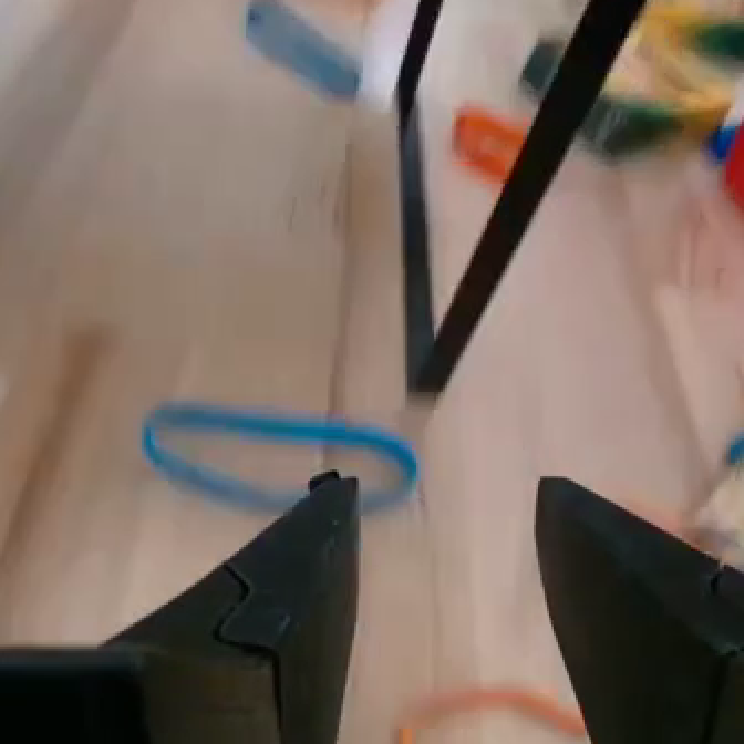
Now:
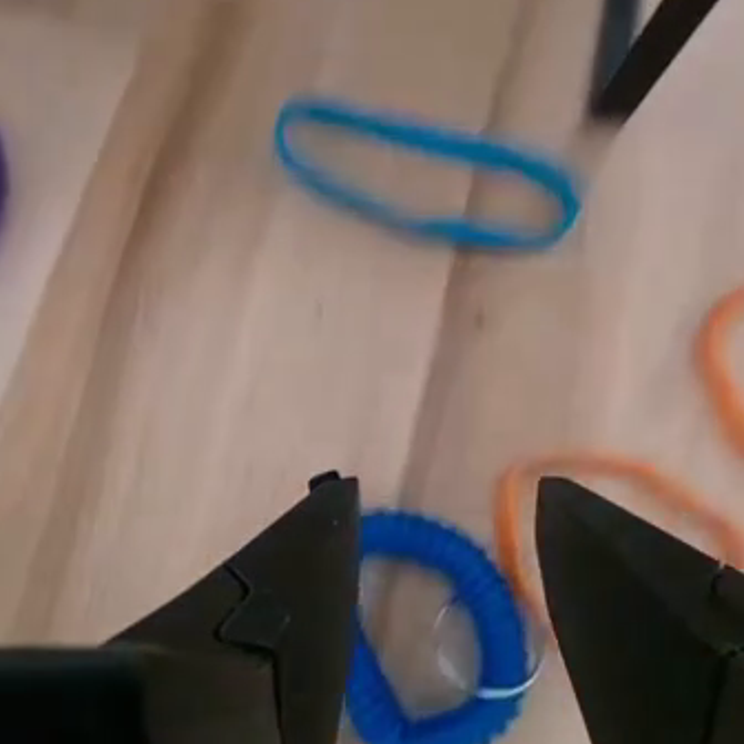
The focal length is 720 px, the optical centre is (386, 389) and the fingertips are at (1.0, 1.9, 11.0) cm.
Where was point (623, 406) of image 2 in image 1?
[487, 641]
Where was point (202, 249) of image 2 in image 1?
[79, 548]
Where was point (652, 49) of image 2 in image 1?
[452, 334]
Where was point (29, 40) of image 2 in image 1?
out of view
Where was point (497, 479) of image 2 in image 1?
[391, 727]
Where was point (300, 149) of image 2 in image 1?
[166, 448]
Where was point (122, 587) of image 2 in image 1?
out of view
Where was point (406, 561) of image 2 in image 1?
out of view
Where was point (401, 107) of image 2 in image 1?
[254, 403]
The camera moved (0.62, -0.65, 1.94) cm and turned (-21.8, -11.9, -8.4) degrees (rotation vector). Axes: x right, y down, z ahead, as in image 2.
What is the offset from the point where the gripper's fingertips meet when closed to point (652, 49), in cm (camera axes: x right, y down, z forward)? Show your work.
In image 1: (452, 334)
Lens distortion: small
With the camera's turn undone = (452, 334) rotated by (21.8, 11.9, 8.4) degrees = (657, 50)
Shift in x = 657 - 652 = 5 px, too small to triangulate
Depth ≈ 17.2 cm
Right of the camera = (x - centre x) * depth / focal length = (652 - 386) * 17.2 / 720 = 6.4 cm
Down from the camera = (y - centre y) * depth / focal length = (49 - 389) * 17.2 / 720 = -8.1 cm
Offset = (right, down, depth) - fingertips = (6.4, -8.1, 17.2) - (1.0, 1.9, 11.0) = (5.4, -10.0, 6.2) cm
If I closed now, would that point be between the fingertips? no
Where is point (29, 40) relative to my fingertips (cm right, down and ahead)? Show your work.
In image 1: out of view, so can't triangulate
Depth ≈ 18.4 cm
Right of the camera = (x - centre x) * depth / focal length = (29 - 386) * 18.4 / 720 = -9.1 cm
Down from the camera = (y - centre y) * depth / focal length = (40 - 389) * 18.4 / 720 = -8.9 cm
Offset = (right, down, depth) - fingertips = (-9.1, -8.9, 18.4) - (1.0, 1.9, 11.0) = (-10.1, -10.8, 7.4) cm
If I closed now, would that point be between the fingertips? no
